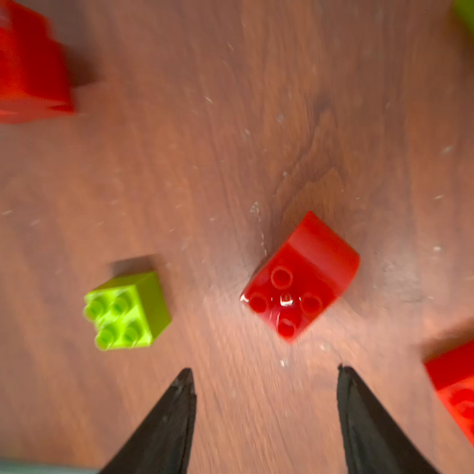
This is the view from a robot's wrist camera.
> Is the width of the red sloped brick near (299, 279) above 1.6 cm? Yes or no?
Yes
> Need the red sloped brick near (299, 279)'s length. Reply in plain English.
close to 4.8 cm
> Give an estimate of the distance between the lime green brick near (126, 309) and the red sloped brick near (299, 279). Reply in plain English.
Around 9.1 cm, point to point.
